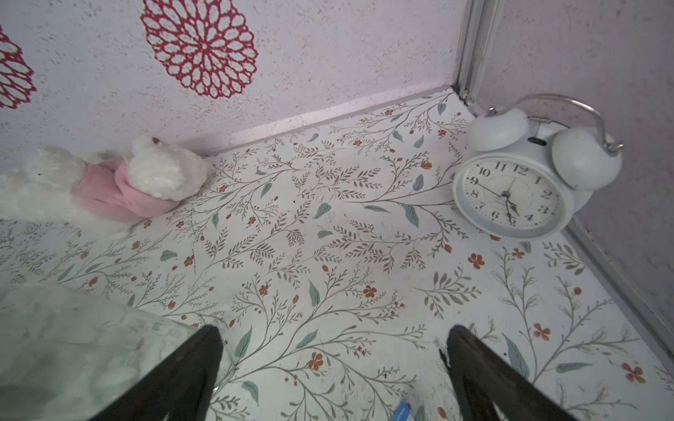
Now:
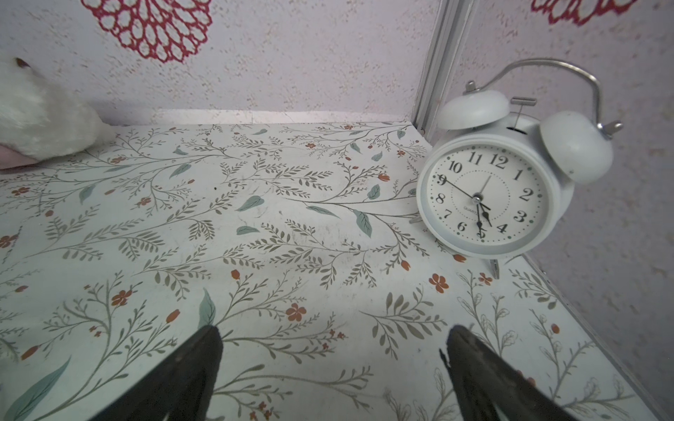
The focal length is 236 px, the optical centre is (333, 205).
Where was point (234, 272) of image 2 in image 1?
[324, 266]
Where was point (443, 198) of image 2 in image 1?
[477, 193]
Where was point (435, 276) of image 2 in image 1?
[473, 255]
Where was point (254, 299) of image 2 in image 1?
[341, 284]
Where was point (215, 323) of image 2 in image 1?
[321, 302]
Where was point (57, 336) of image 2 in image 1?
[240, 314]
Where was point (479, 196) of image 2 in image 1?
[507, 194]
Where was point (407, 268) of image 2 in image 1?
[449, 251]
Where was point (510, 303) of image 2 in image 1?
[538, 272]
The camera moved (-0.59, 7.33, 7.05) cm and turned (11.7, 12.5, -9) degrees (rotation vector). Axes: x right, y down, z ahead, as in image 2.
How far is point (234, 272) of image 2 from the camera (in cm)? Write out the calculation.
Same point in image 1: (324, 266)
Lens distortion: small
Without the rotation = (324, 266) rotated by (-11.7, -12.5, 9) degrees = (253, 318)
Parallax in y = 318 - 272 = 46 px
Pixels from centre = 318 - 205 = 113 px
Depth = (focal length × move down - pixels from centre × move ahead) / parallax = (236 × 7.33 - 113 × 7.05) / 46 = (1729.88 - 796.65) / 46 = 933.23 / 46 = 20.3 cm
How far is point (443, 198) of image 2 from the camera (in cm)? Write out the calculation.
Same point in image 1: (477, 193)
Lens distortion: small
Without the rotation = (477, 193) rotated by (-11.7, -12.5, 9) degrees = (412, 257)
Parallax in y = 257 - 198 = 59 px
Pixels from centre = 257 - 205 = 52 px
Depth = (focal length × move down - pixels from centre × move ahead) / parallax = (236 × 7.33 - 52 × 7.05) / 59 = (1729.88 - 366.6) / 59 = 1363.28 / 59 = 23.1 cm
